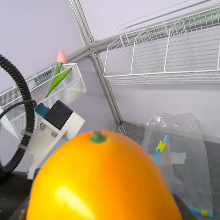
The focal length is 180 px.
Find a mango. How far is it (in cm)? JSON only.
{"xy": [103, 198], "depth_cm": 6.4}
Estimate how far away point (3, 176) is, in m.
0.188
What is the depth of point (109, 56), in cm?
77.0
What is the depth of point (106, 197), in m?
0.064
